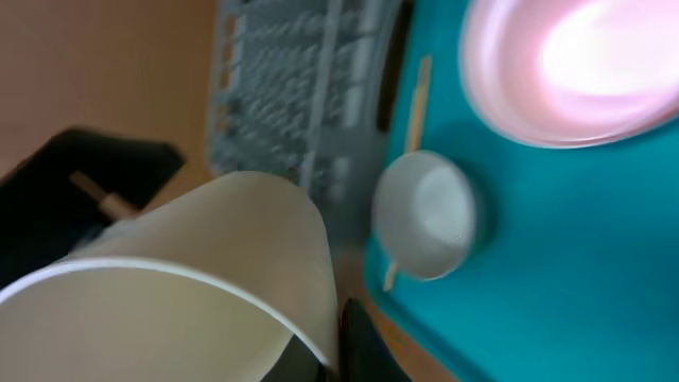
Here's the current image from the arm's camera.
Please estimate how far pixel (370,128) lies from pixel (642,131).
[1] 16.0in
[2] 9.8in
2
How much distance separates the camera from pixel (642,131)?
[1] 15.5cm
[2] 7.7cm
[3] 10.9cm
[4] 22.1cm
4
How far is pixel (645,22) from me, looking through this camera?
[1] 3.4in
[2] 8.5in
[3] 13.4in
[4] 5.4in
2
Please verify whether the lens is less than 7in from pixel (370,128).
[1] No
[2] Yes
1
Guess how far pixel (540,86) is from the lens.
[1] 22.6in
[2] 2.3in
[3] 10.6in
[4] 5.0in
3
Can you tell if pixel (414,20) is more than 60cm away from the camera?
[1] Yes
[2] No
2
